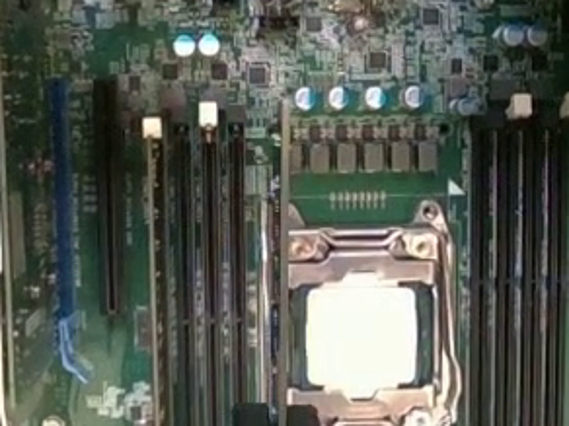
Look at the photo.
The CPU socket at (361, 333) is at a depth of 30.0 cm.
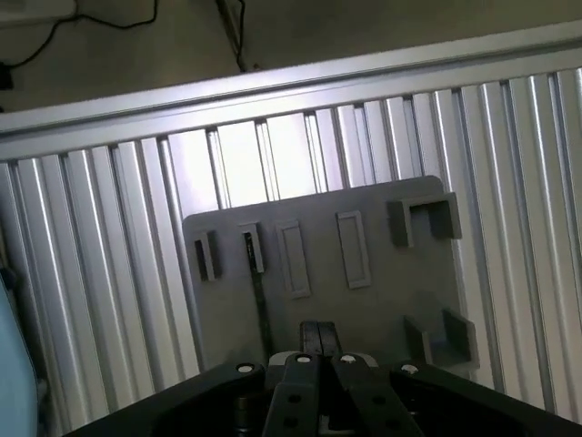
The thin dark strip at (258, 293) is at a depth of 28.1 cm.
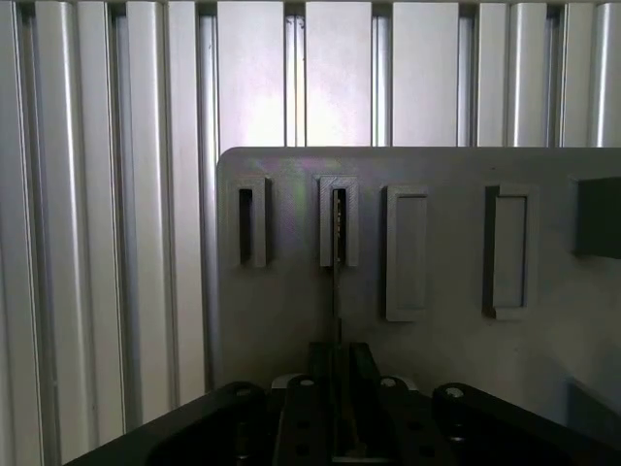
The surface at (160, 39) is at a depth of 17.1 cm.
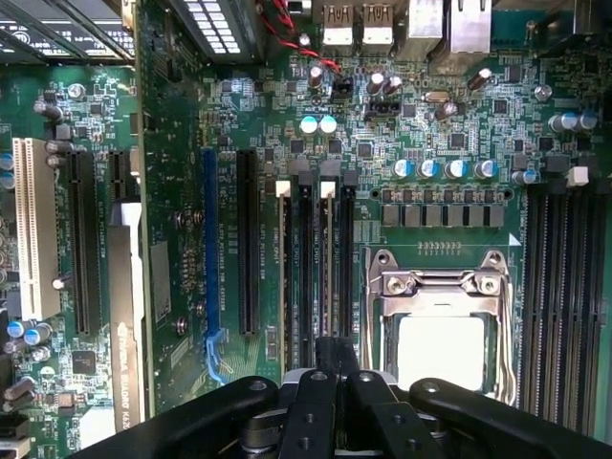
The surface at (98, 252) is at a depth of 18.8 cm.
